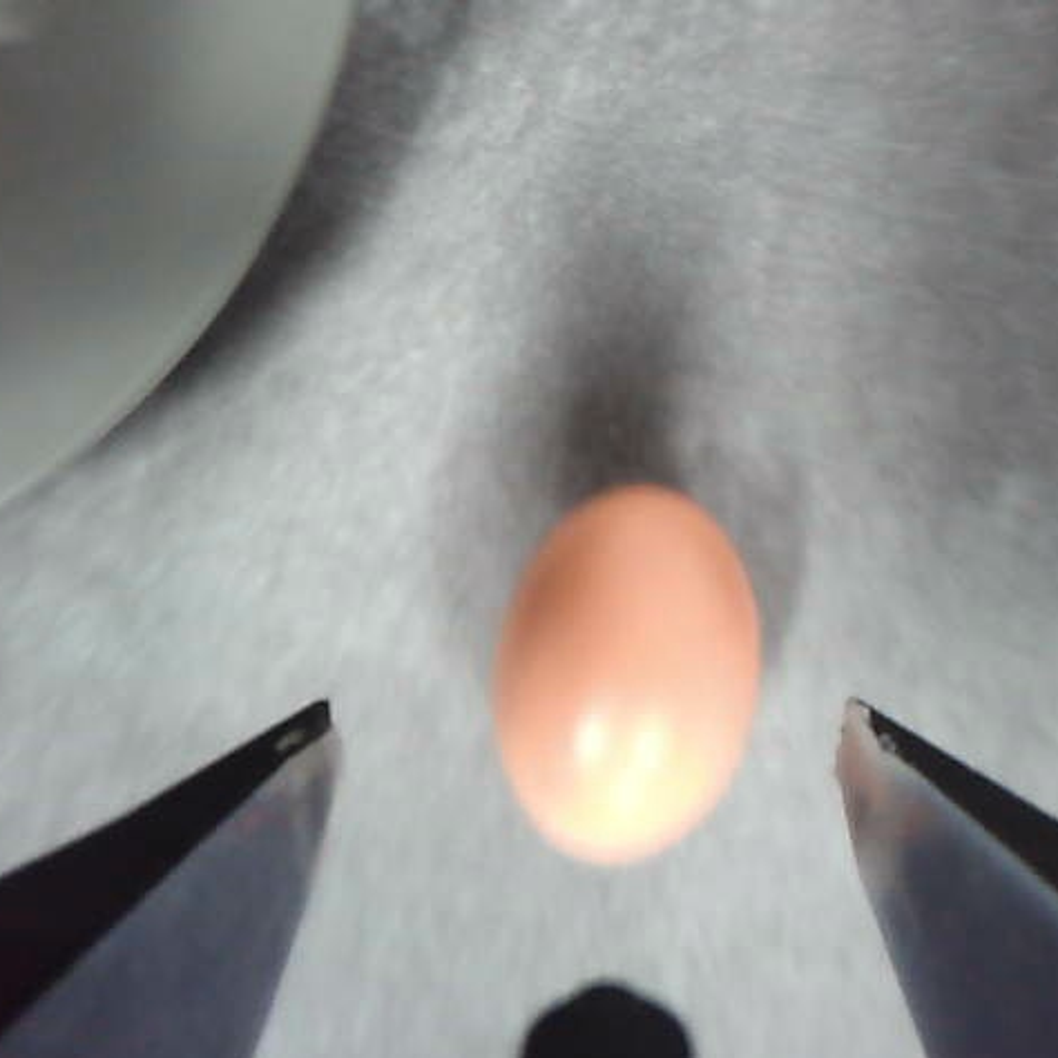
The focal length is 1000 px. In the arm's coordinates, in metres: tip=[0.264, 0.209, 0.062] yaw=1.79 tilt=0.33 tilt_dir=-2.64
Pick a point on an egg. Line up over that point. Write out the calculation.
Egg: pixel (632, 670)
Where the gripper would land: (599, 701)
Offset right in the image ≈ 0.005 m
Offset up in the image ≈ 0.005 m
Image right, in the arm's axes = (cos(yaw), sin(yaw)) = (cos(1.79), sin(1.79)) = (-0.217, 0.976)
Image up, in the arm's axes = (-sin(yaw), cos(yaw)) = (-0.976, -0.217)
Move = offset right * image right + offset up * image up = 0.005 * (-0.217, 0.976) + 0.005 * (-0.976, -0.217) = (-0.006, 0.004) m
Target = tip + move = (0.264, 0.209) + (-0.006, 0.004) = (0.258, 0.213) m
Length of the move = sqrt((-0.006)^2 + 0.004^2) = 0.007 m
Lined up before the move (within 0.02 m)? 0.007 < 0.02, so yes
